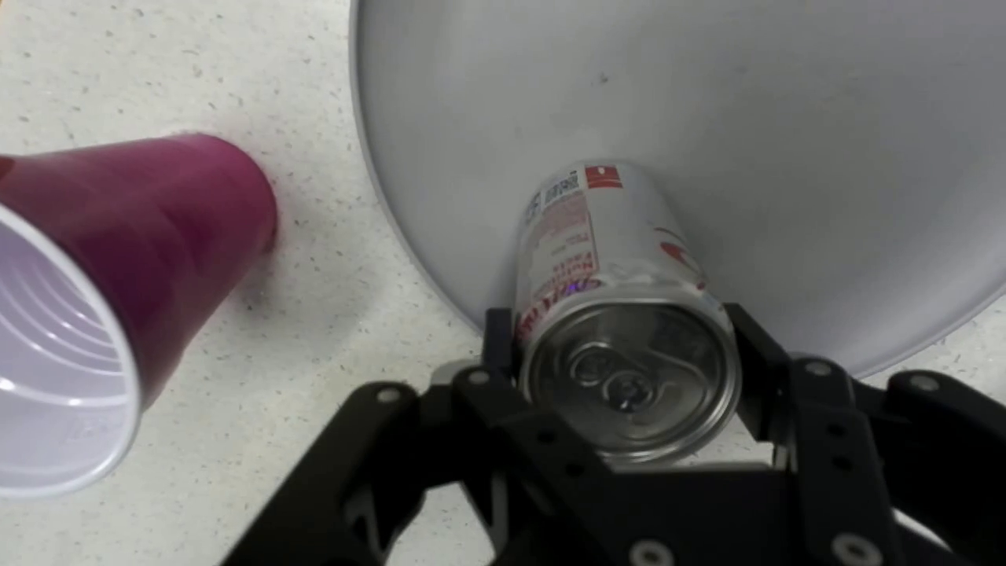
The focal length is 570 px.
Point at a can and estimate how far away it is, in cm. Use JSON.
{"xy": [630, 366], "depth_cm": 14.7}
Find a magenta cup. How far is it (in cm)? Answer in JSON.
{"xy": [137, 218], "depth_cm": 15.3}
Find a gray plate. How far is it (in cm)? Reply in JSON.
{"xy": [808, 112], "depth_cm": 20.8}
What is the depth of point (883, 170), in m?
0.215
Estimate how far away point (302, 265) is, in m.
0.253
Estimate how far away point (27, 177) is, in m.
0.133
